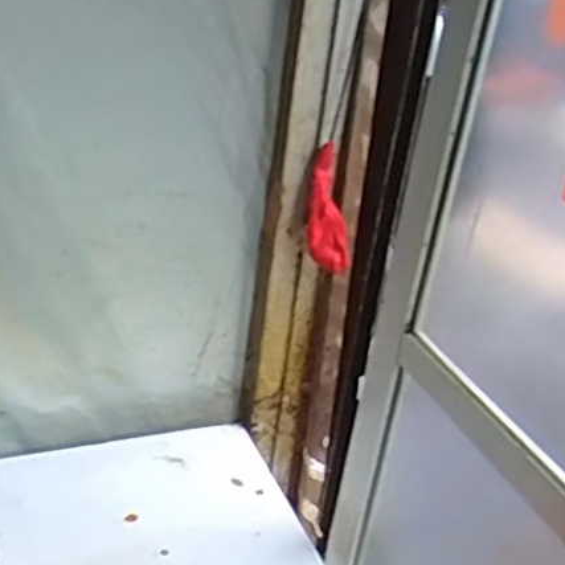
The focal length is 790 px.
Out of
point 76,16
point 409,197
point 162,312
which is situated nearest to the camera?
point 409,197

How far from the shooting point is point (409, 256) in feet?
2.786

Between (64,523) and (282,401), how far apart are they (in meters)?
0.396

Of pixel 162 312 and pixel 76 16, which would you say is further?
pixel 162 312

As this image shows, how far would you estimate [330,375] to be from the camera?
1.223 metres

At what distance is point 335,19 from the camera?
39.68 inches

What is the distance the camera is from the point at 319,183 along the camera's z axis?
1081 millimetres

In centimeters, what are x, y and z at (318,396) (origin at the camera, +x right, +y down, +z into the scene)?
(5.7, 18.2, 125.7)

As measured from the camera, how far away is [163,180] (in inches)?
41.75

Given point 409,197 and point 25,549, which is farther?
point 25,549

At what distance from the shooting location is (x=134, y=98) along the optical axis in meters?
0.996

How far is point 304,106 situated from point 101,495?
1.937 ft

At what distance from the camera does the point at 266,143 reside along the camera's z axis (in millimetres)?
1112

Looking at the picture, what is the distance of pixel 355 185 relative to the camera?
111.0cm

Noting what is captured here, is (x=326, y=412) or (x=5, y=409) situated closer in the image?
(x=5, y=409)

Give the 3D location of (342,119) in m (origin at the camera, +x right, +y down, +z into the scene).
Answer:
(0.080, -0.219, 1.069)

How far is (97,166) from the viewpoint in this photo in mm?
1020

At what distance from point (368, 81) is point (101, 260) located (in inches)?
17.13

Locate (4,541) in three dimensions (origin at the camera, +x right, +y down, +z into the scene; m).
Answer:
(-0.338, 0.316, 0.953)

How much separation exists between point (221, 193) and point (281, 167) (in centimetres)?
9.2

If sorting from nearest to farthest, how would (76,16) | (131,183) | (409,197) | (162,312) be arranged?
1. (409,197)
2. (76,16)
3. (131,183)
4. (162,312)

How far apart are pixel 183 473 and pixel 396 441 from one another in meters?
0.363

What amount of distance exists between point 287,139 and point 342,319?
0.281 meters
